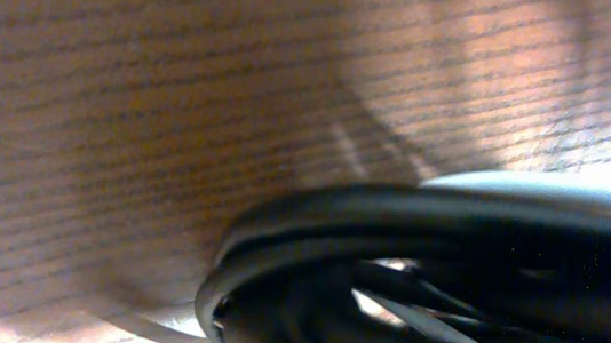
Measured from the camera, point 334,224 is 9.3 cm away.
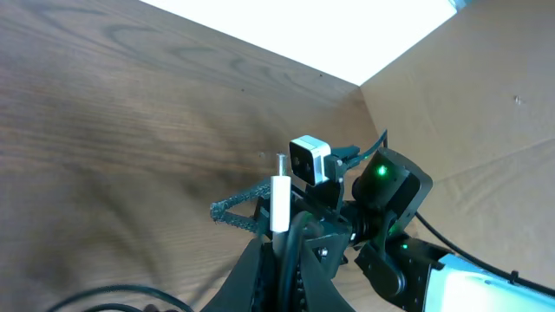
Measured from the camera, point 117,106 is 41.6 cm away.
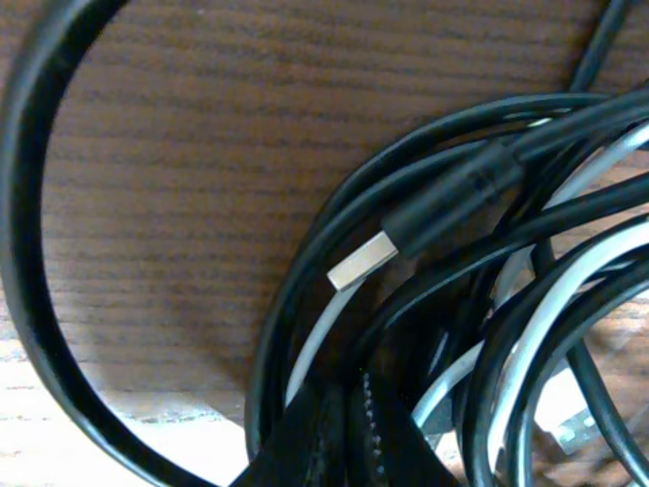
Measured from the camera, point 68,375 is 8.8 cm away.
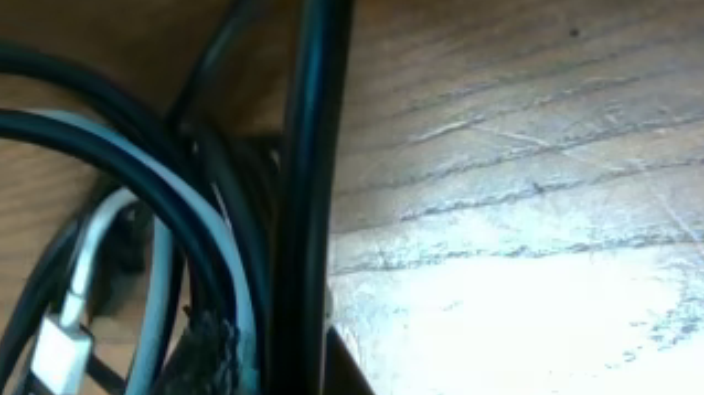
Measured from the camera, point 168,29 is 16.6 cm away.
